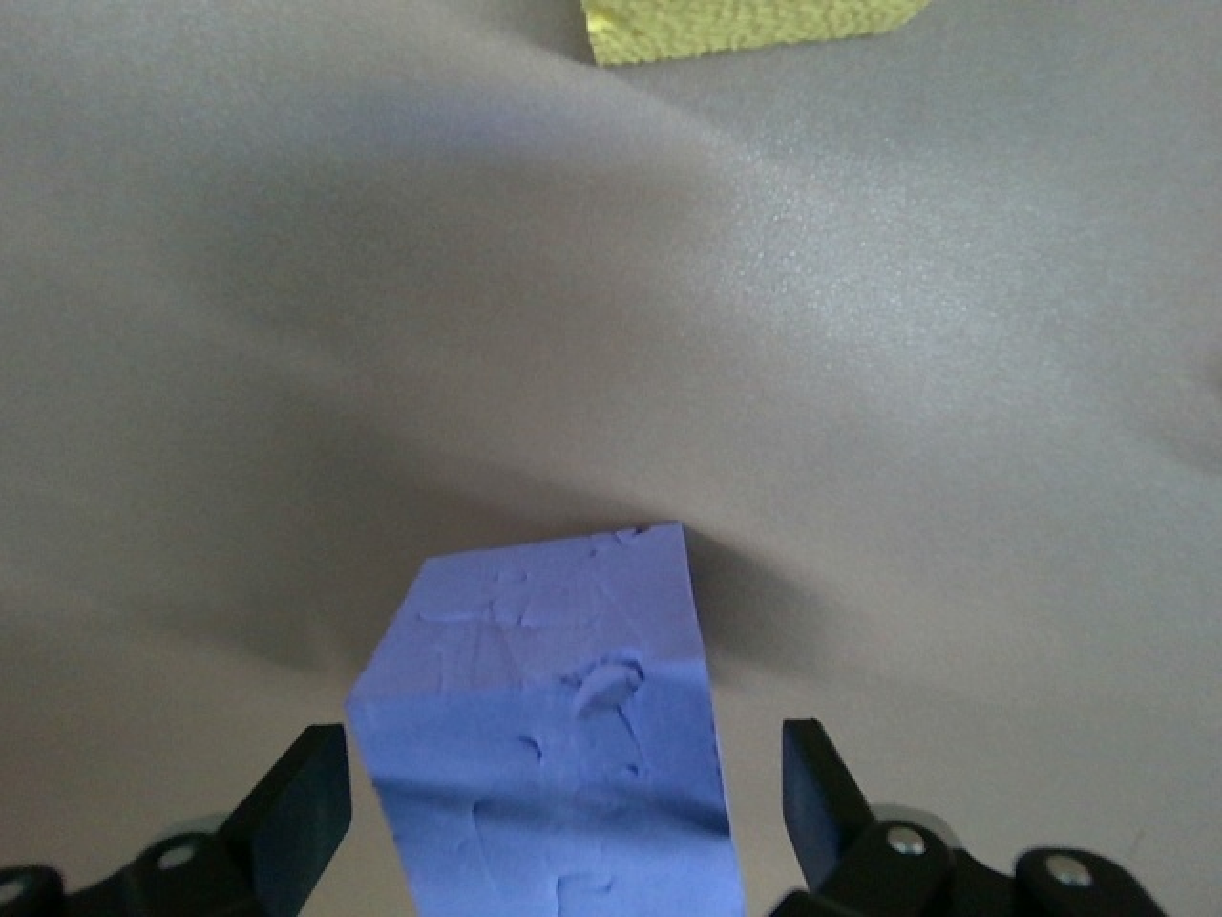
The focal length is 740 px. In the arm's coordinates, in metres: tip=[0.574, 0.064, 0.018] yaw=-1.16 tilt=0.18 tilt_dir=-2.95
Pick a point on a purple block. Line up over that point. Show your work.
Purple block: pixel (531, 705)
Where the gripper would land: (566, 730)
Gap right in the image ~ -0.002 m
Gap up in the image ~ 0.031 m
Image right, in the arm's axes = (cos(yaw), sin(yaw)) = (cos(-1.16), sin(-1.16)) = (0.399, -0.917)
Image up, in the arm's axes = (-sin(yaw), cos(yaw)) = (0.917, 0.399)
Move = gap right * image right + gap up * image up = -0.002 * (0.399, -0.917) + 0.031 * (0.917, 0.399) = (0.028, 0.014) m
New position = tip + move = (0.574, 0.064) + (0.028, 0.014) = (0.602, 0.078) m
Length of the move = sqrt(0.028**2 + 0.014**2) = 0.031 m
Lined up already (within 0.02 m)? 0.031 >= 0.02, so no
